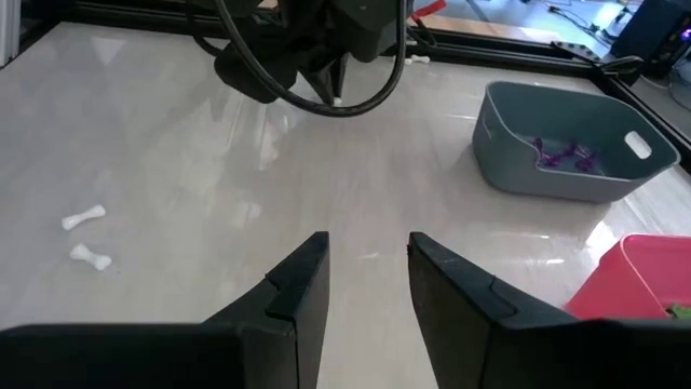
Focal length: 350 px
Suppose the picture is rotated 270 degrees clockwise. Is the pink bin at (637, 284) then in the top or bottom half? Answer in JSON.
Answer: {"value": "top"}
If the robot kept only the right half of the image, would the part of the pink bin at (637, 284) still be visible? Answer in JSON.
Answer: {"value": "yes"}
